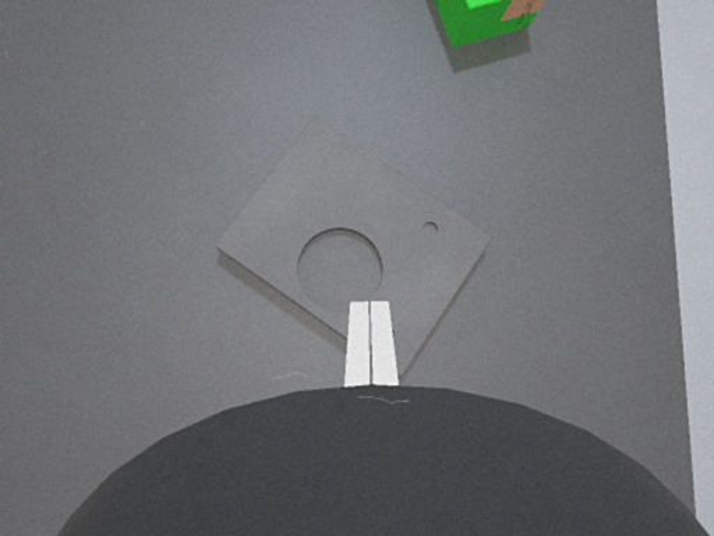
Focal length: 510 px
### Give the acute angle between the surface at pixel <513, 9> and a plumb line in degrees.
0 degrees

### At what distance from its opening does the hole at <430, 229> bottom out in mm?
3 mm

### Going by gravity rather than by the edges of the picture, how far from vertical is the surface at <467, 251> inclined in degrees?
90 degrees

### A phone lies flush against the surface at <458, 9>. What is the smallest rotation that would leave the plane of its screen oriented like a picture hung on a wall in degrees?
0 degrees

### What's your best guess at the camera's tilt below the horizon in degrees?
80 degrees

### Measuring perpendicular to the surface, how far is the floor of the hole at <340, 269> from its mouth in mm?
6 mm

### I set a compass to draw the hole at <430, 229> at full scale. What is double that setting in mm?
9 mm

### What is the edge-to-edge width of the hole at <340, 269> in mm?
48 mm

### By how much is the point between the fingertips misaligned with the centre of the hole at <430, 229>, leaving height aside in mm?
74 mm

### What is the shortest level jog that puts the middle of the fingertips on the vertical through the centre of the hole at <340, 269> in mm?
35 mm

